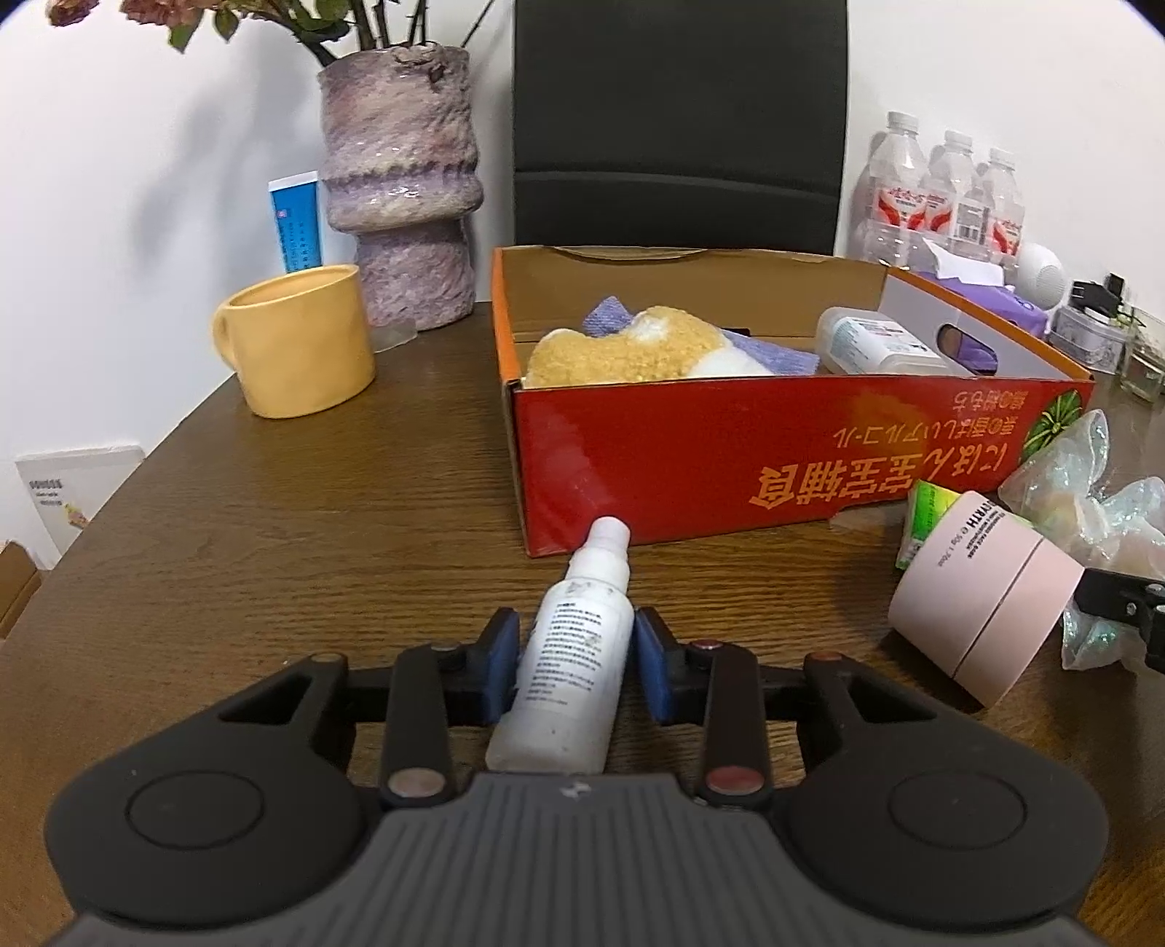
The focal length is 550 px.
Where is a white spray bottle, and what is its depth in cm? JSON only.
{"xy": [572, 660], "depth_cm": 13.0}
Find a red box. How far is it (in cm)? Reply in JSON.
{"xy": [765, 467], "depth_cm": 19.4}
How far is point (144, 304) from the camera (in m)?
0.494
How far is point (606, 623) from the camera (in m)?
0.141
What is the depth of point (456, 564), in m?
0.203
